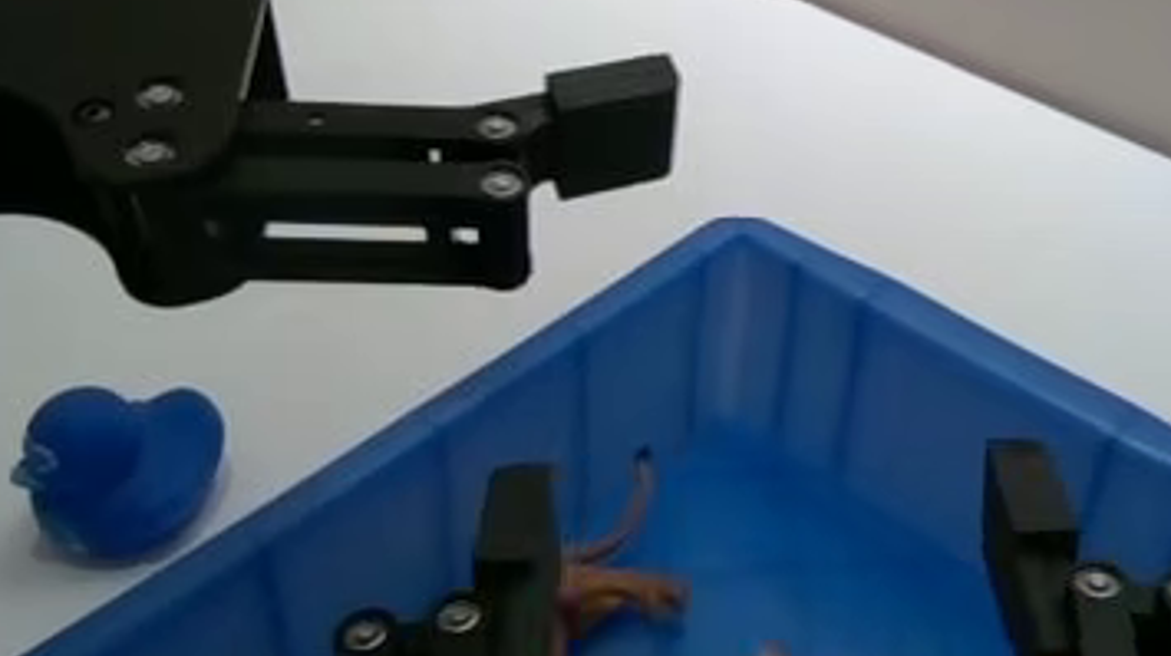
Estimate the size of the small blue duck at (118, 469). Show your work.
True span ≈ 4.5 cm
Edges: (118, 393), (118, 565)
Span in pixels = 565 - 393 = 172 px
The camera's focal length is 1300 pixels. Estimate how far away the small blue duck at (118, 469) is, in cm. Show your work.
Distance from the camera = focal length * true span / span in pixels = 1300 * 4.5 / 172 = 34.0 cm
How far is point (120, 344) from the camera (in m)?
0.409
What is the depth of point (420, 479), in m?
0.295
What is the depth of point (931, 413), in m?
0.348
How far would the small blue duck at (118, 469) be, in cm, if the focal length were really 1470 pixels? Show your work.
Distance from the camera = focal length * true span / span in pixels = 1470 * 4.5 / 172 = 38.5 cm
